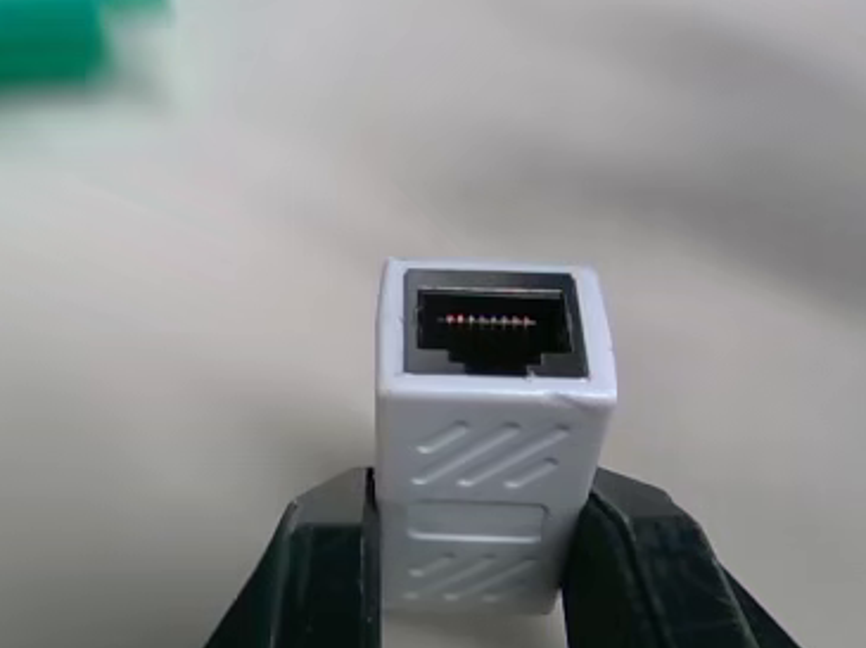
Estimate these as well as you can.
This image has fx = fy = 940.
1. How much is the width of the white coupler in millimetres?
around 20 mm
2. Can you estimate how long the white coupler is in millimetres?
around 35 mm
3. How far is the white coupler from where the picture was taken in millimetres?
around 82 mm
